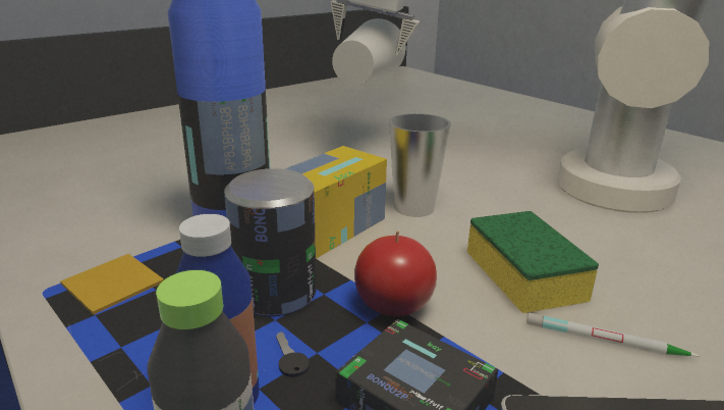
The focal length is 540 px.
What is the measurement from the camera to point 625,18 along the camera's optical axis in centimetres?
58.3

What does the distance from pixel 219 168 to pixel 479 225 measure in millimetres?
263

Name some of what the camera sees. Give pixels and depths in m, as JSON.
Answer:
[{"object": "key", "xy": [291, 359], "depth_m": 0.414}, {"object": "cup", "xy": [416, 161], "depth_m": 0.599}, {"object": "pen", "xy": [606, 335], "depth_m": 0.442}, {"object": "bottle", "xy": [199, 361], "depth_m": 0.254}]

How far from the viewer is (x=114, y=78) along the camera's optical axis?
0.962 metres

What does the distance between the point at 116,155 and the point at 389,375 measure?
61.2cm

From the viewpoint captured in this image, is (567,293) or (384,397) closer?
(384,397)

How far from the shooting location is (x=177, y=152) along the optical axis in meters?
0.816

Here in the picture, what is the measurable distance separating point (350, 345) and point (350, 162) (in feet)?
0.711

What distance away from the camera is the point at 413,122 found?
0.643 meters

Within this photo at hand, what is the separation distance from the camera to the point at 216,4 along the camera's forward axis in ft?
1.550

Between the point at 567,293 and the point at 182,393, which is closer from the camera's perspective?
the point at 182,393

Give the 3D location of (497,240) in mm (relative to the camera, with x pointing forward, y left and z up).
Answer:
(510, -126, -32)

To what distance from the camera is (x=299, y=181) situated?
45.2 cm

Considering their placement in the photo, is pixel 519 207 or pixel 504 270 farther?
pixel 519 207

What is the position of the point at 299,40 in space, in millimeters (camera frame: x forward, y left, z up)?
(1184, 137, 365)

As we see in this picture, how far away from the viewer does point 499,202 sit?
0.678 m

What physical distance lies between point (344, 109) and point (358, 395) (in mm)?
744

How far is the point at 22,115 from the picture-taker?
88.9 cm
